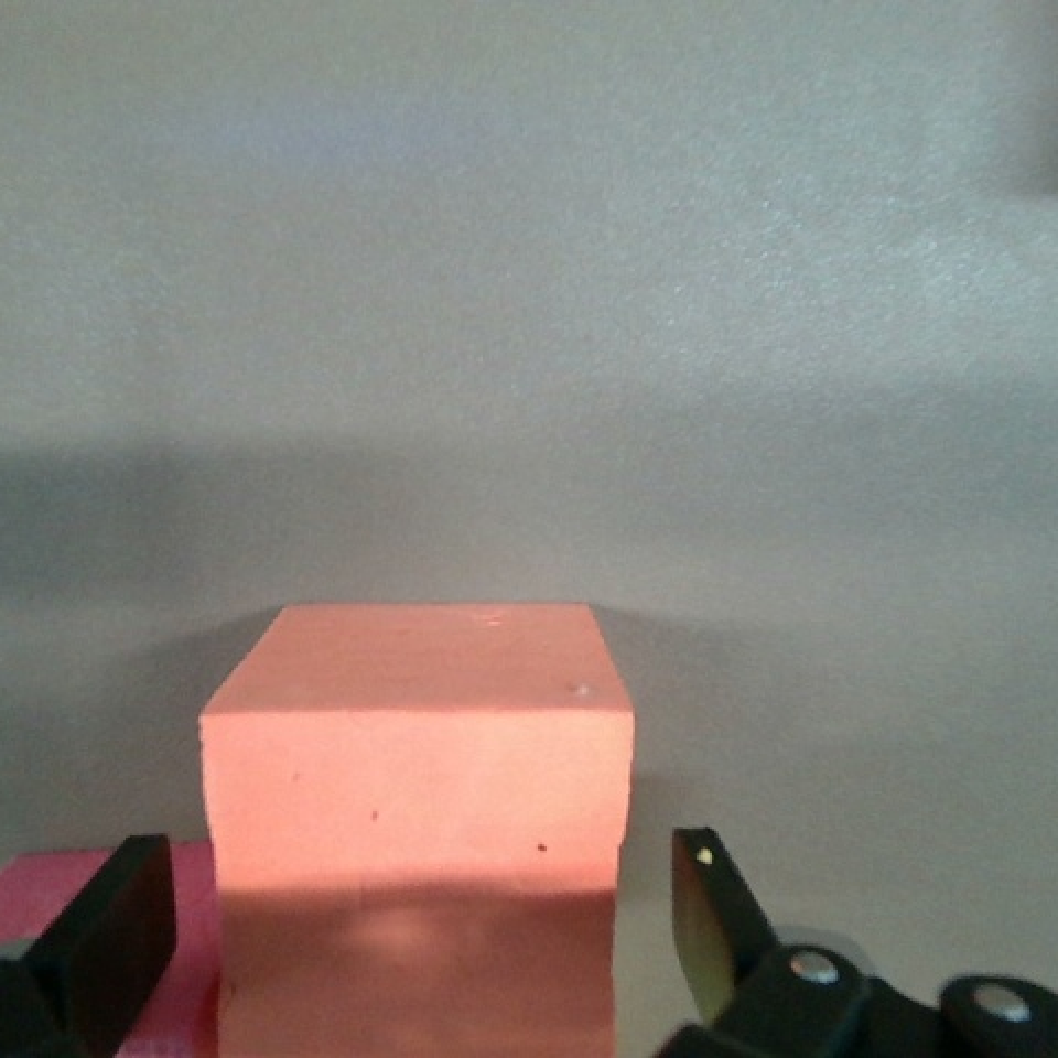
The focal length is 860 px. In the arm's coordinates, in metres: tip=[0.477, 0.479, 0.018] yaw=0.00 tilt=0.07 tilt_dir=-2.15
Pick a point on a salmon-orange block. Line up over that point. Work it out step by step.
Salmon-orange block: at (415, 860)
Where the gripper would land: (425, 842)
Error right in the image ≈ 0.003 m
Error up in the image ≈ 0.019 m (measured in the arm's xy plane; from this camera angle, the point appears below the landing spot)
Image right, in the arm's axes = (cos(yaw), sin(yaw)) = (cos(0.00), sin(0.00)) = (1.000, 0.000)
Image up, in the arm's axes = (-sin(yaw), cos(yaw)) = (0.000, 1.000)
Move = error right · image right + error up · image up = 0.003 · (1.000, 0.000) + 0.019 · (0.000, 1.000) = (0.003, 0.019) m
Goal = tip + move = (0.477, 0.479) + (0.003, 0.019) = (0.480, 0.498) m
Length of the move = √(0.003² + 0.019²) = 0.019 m
Lined up already (within 0.02 m)? 0.019 < 0.02, so yes
